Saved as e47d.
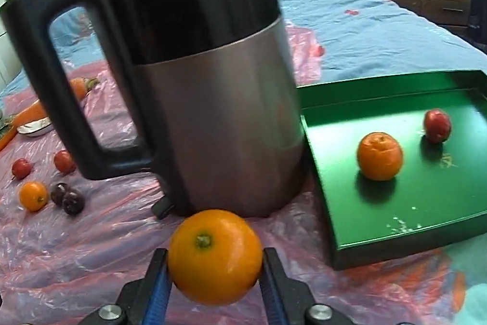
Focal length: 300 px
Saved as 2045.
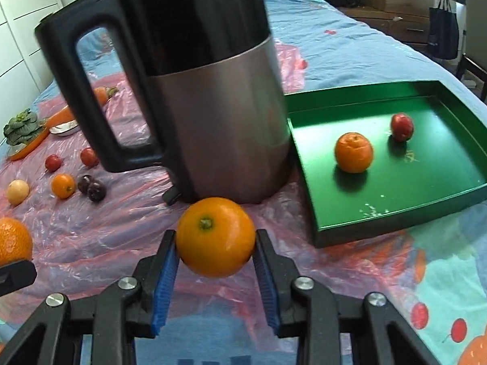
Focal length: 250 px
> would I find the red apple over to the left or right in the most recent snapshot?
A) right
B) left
A) right
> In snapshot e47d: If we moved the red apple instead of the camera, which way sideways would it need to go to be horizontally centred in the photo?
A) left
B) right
A) left
